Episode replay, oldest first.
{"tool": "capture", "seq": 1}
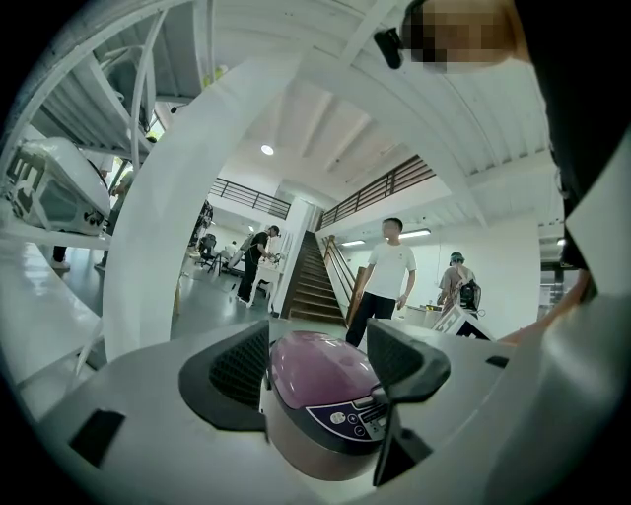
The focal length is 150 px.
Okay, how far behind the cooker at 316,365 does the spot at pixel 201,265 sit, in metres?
4.01
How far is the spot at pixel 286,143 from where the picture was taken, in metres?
5.81
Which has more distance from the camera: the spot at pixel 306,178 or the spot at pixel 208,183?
spot at pixel 306,178
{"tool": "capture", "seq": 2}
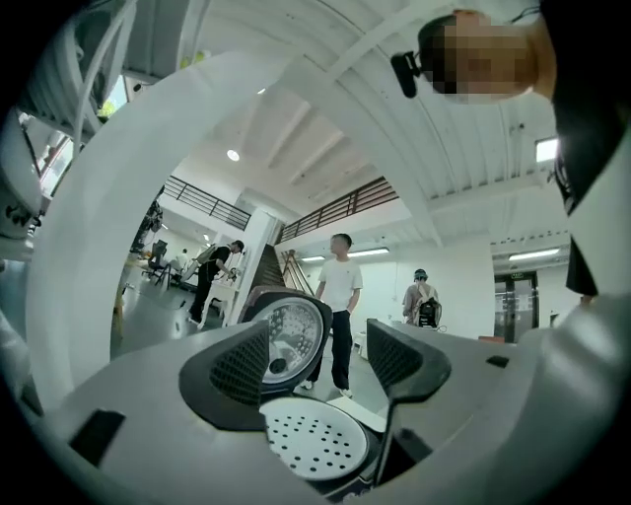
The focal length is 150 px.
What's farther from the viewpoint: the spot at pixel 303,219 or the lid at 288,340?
spot at pixel 303,219
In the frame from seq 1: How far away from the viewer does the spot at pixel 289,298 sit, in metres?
2.42
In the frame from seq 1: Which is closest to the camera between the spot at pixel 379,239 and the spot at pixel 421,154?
spot at pixel 421,154
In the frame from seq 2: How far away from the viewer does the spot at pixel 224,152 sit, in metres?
5.14
